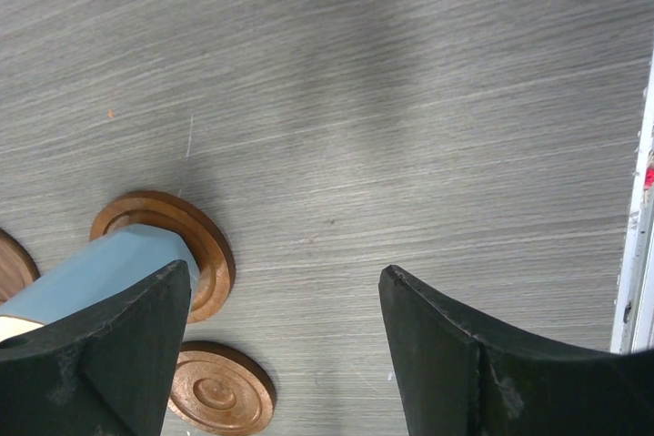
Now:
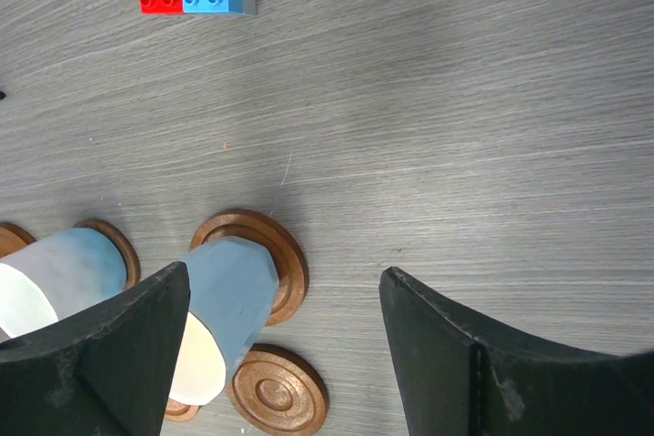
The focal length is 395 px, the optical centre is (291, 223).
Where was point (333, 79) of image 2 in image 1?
[229, 17]
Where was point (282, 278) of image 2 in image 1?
[202, 267]
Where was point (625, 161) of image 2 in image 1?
[575, 95]
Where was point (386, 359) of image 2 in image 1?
[331, 343]
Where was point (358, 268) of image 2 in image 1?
[289, 247]
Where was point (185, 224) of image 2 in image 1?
[80, 215]
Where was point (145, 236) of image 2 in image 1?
[37, 233]
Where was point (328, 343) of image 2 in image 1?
[267, 333]
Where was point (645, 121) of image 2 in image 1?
[596, 45]
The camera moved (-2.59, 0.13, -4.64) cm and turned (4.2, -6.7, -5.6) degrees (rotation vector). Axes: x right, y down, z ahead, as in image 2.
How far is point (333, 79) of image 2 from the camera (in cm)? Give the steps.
In image 1: (229, 17)
Lens distortion: small
With the camera's turn undone = (229, 17) rotated by (-4.2, 6.7, 5.6) degrees = (295, 51)
Shift in x = 295 − 333 = -38 px
Pixels from centre = 295 − 291 = 4 px
Depth = (focal length × move right − pixels from centre × move ahead) ÷ shift = (395 × (-2.59) − 4 × (-4.64)) ÷ (-38) = (-1023.05 − (-18.56)) ÷ (-38) = -1004.49 ÷ (-38) = 26.4 cm
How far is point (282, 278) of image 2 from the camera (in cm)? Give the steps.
In image 1: (202, 267)
Lens distortion: small
With the camera's turn undone = (202, 267) rotated by (-4.2, 6.7, 5.6) degrees = (244, 289)
Shift in x = 244 − 282 = -38 px
Pixels from centre = 244 − 291 = -47 px
Depth = (focal length × move right − pixels from centre × move ahead) ÷ shift = (395 × (-2.59) − (-47) × (-4.64)) ÷ (-38) = (-1023.05 − 218.08) ÷ (-38) = -1241.13 ÷ (-38) = 32.7 cm
